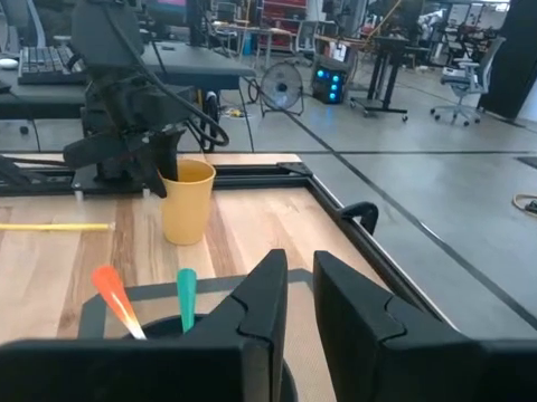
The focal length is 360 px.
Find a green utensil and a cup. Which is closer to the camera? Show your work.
Green utensil: pixel (187, 280), depth ≈ 31.2 cm
Cup: pixel (187, 202), depth ≈ 48.0 cm
Comparison: 31.2 < 48.0
Answer: green utensil
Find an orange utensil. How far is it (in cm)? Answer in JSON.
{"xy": [104, 277], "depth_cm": 29.4}
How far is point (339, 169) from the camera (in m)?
3.076
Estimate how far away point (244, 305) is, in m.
0.070
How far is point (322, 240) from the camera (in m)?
0.567
